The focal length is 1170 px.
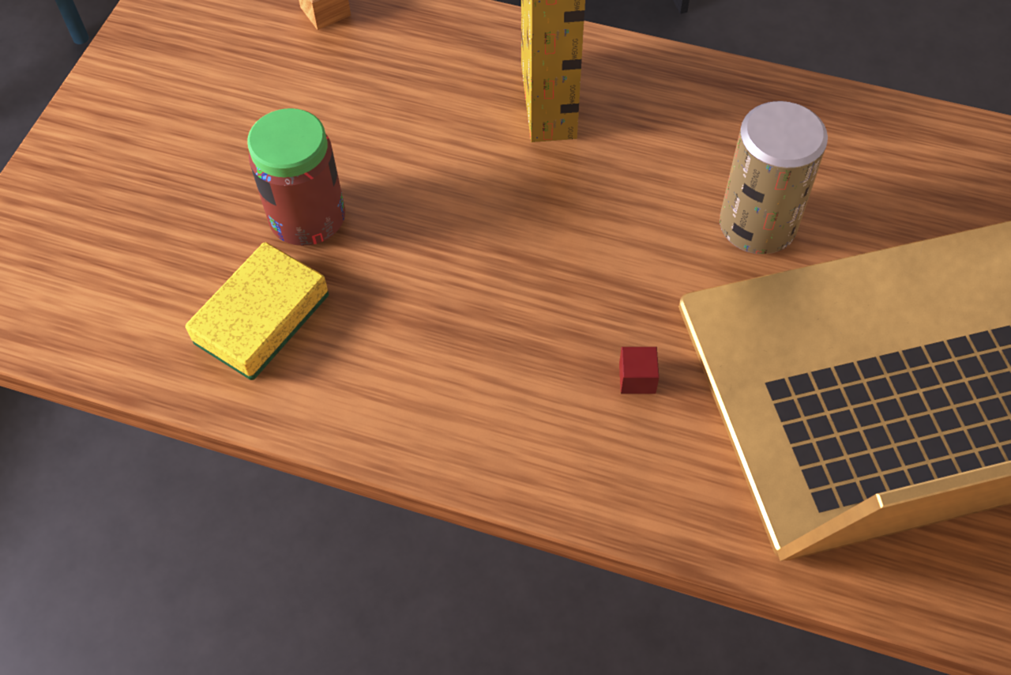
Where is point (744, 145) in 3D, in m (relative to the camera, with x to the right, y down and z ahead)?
(0.183, -0.146, 0.892)

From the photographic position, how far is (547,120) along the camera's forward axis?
1.02 metres

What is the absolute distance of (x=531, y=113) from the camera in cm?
101.4

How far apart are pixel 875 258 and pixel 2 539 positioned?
4.057 ft

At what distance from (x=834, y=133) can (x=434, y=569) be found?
824mm

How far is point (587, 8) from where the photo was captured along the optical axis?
2.12 meters

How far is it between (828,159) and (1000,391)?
25.9 cm

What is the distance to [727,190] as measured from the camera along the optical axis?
95.5cm

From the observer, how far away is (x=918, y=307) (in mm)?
939

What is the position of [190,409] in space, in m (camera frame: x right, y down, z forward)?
(-0.247, 0.056, 0.914)

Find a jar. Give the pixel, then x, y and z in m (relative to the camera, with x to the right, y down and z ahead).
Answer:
(296, 176), at (-0.164, -0.126, 0.915)

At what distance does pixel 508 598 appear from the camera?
155.5cm

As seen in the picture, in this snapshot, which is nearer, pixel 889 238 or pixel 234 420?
pixel 234 420

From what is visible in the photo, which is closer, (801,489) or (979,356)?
(801,489)

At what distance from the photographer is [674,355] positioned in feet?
3.06

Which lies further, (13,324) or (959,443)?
(13,324)

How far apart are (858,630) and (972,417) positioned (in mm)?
192

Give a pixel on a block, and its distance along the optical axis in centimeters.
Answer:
(638, 370), 89.5 centimeters

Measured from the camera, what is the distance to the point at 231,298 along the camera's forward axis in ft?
3.06
